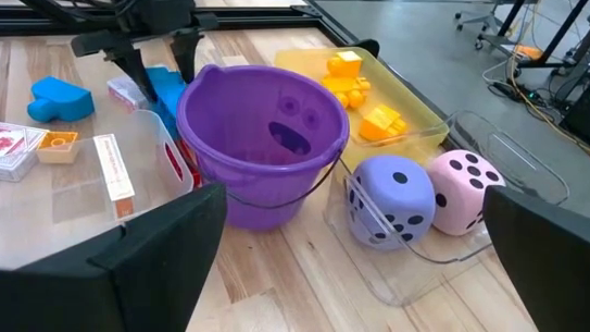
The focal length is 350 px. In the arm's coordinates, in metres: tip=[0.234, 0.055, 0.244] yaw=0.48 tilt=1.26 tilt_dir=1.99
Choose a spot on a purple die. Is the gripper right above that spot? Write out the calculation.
Purple die: pixel (392, 179)
Spot straight below the gripper: below the image
Offset right in the image ≈ 0.101 m
Offset up in the image ≈ 0.200 m
Image right, in the arm's axes = (cos(yaw), sin(yaw)) = (cos(0.48), sin(0.48)) = (0.887, 0.462)
Image up, in the arm's axes = (-sin(yaw), cos(yaw)) = (-0.462, 0.887)
Move = offset right · image right + offset up · image up = 0.101 · (0.887, 0.462) + 0.200 · (-0.462, 0.887) = (-0.003, 0.224) m
Target = tip + move = (0.234, 0.055) + (-0.003, 0.224) = (0.231, 0.279) m
Distance to move = √((-0.003)² + 0.224²) = 0.224 m
Lined up (within 0.02 m)? 0.224 ≥ 0.02, so no
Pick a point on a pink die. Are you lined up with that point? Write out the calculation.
Pink die: pixel (462, 173)
Spot straight below the gripper: below the image
Offset right in the image ≈ 0.194 m
Offset up in the image ≈ 0.230 m
Image right, in the arm's axes = (cos(yaw), sin(yaw)) = (cos(0.48), sin(0.48)) = (0.887, 0.462)
Image up, in the arm's axes = (-sin(yaw), cos(yaw)) = (-0.462, 0.887)
Move = offset right · image right + offset up · image up = 0.194 · (0.887, 0.462) + 0.230 · (-0.462, 0.887) = (0.066, 0.294) m
Target = tip + move = (0.234, 0.055) + (0.066, 0.294) = (0.300, 0.349) m
Distance to move = √(0.066² + 0.294²) = 0.301 m
Lined up (within 0.02 m)? 0.301 ≥ 0.02, so no
